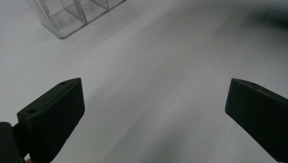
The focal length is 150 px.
(1) For the log: distance between the spot at pixel (55,149) and the organizer @ (73,15)?
Solution: That's roughly 17.6 centimeters.
(2) Out of the spot at pixel (64,117) and the organizer @ (73,15), which is closer in?
Solution: That's the spot at pixel (64,117).
(3) What's the 3D distance the spot at pixel (64,117) to the spot at pixel (125,145)?
Solution: ~7.3 centimeters
